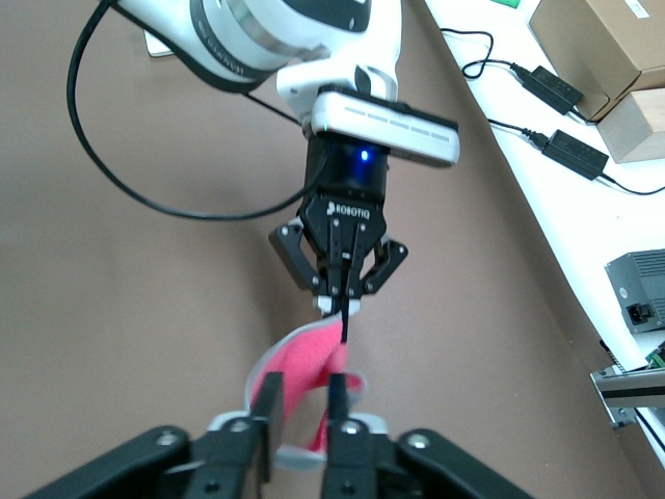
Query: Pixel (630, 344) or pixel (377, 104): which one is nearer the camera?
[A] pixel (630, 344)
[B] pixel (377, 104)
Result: B
